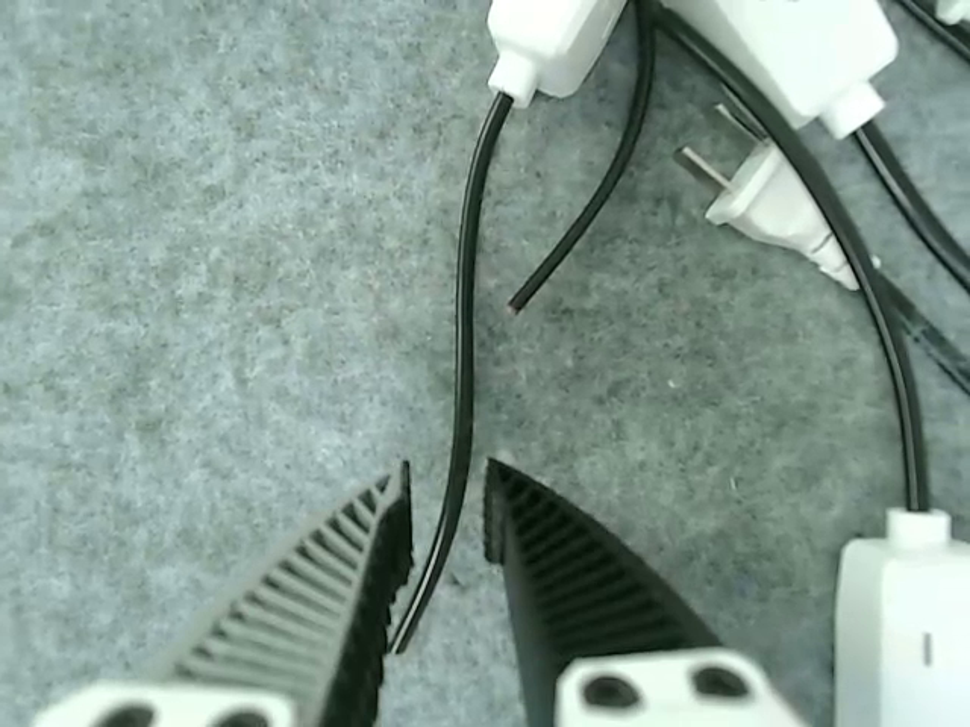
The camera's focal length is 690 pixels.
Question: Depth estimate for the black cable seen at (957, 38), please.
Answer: about 5.8 inches

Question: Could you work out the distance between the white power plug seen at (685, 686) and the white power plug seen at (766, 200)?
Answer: about 4.0 inches

